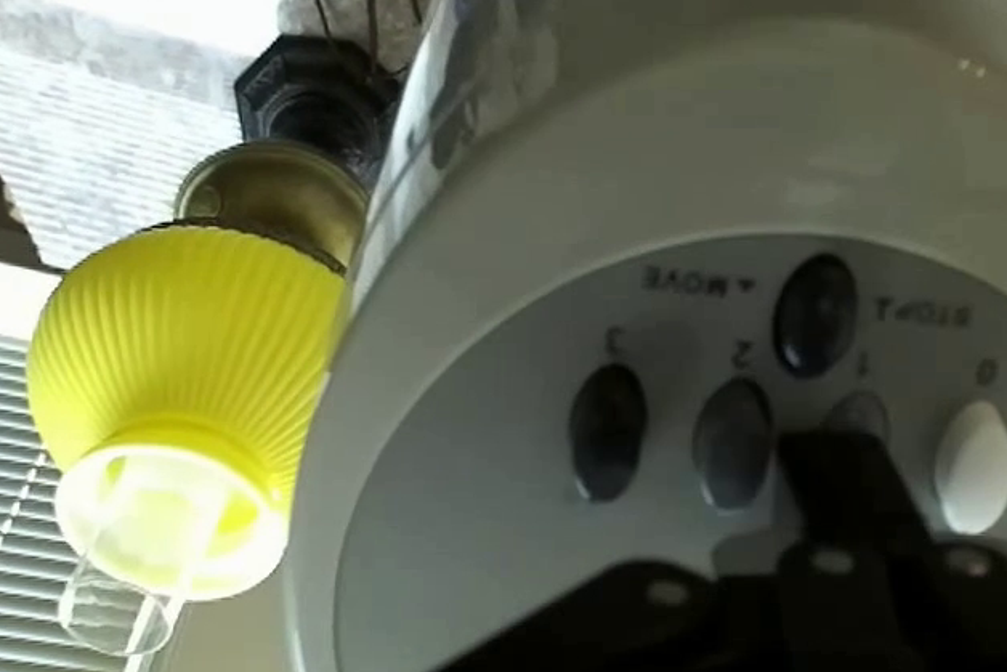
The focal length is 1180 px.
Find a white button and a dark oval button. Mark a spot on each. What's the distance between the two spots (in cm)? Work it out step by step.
White button: pixel (975, 469), depth ≈ 16.4 cm
Dark oval button: pixel (815, 316), depth ≈ 15.6 cm
Difference in the image plane ≈ 3.2 cm
Depth difference = 16.4 - 15.6 = 0.8 cm
Total distance = √(difference in the image plane² + depth difference²) = √(3.2² + 0.8²) = 3.3 cm
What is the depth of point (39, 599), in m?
0.902
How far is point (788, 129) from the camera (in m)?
0.148
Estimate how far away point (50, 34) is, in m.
0.870
